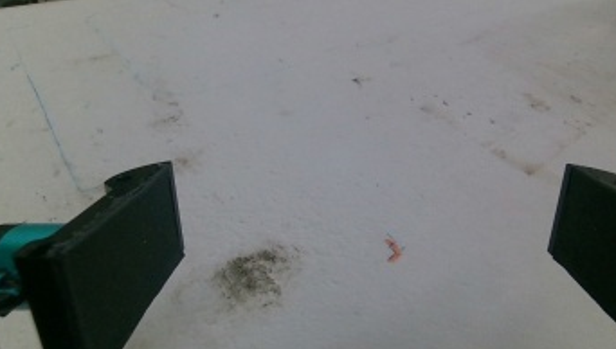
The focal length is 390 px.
**How far back from the lens is pixel <146, 17>? A rough figure will do. Say it as you would aloud.**
Thirteen inches.

**how much behind pixel <119, 186> is pixel <474, 294>
A rough figure will do. Say it as you would aloud.**
Two inches.

**How far do you reckon pixel <119, 186> is from pixel <397, 261>? A rough figure will do. Say it as you would aloud.**
Four inches.

